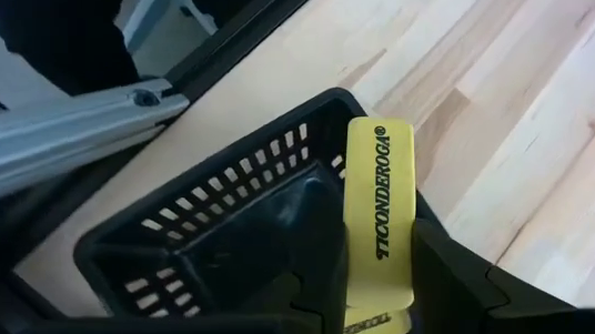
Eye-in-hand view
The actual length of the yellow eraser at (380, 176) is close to 0.06 metres.
